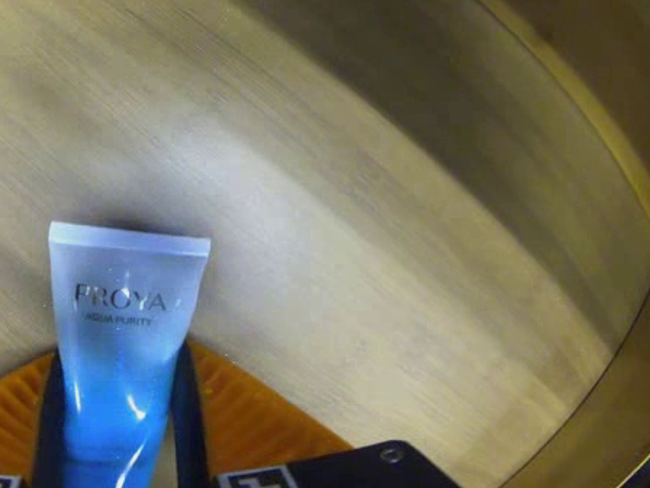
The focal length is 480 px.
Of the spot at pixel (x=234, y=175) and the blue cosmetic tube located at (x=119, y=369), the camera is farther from the spot at pixel (x=234, y=175).
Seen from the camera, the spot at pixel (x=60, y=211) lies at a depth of 13.0 centimeters.
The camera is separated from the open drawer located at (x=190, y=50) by 14.8 centimeters.
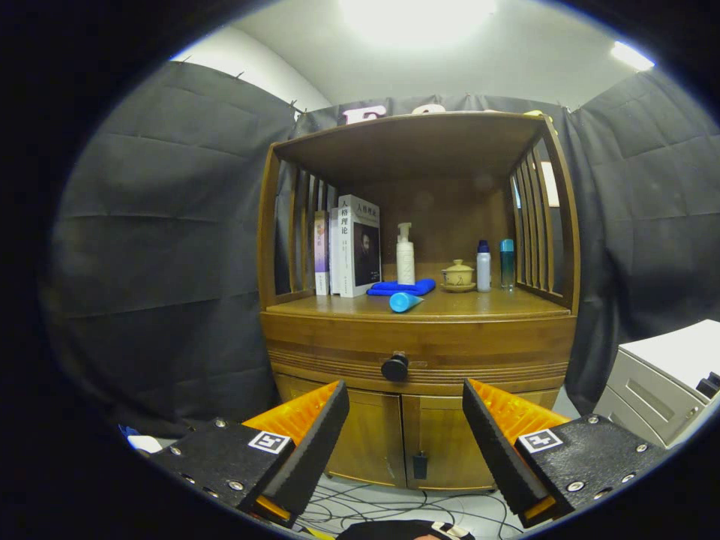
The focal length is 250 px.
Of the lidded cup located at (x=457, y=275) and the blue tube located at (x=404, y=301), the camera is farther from the lidded cup.
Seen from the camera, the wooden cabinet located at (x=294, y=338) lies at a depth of 41.5 centimeters.
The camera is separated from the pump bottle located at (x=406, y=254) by 59.9 centimeters.
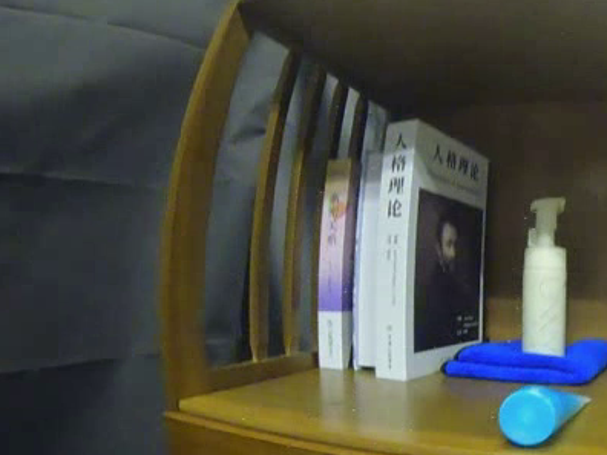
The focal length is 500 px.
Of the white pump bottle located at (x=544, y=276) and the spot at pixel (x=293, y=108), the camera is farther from the spot at pixel (x=293, y=108).
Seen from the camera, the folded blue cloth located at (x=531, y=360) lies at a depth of 38.5 centimeters.
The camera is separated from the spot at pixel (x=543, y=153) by 56.4 centimeters.
